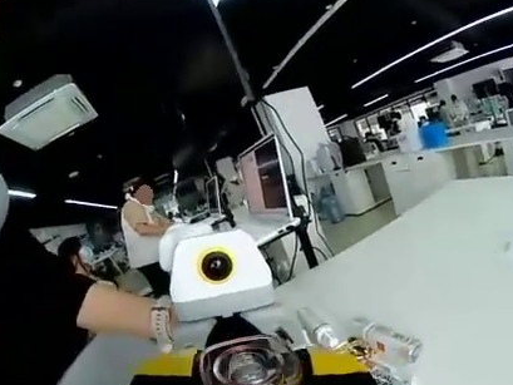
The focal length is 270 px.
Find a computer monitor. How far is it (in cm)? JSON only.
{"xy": [261, 163], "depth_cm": 77.5}
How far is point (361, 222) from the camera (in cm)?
335.3
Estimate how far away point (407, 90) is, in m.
4.376
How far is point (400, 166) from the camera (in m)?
2.583
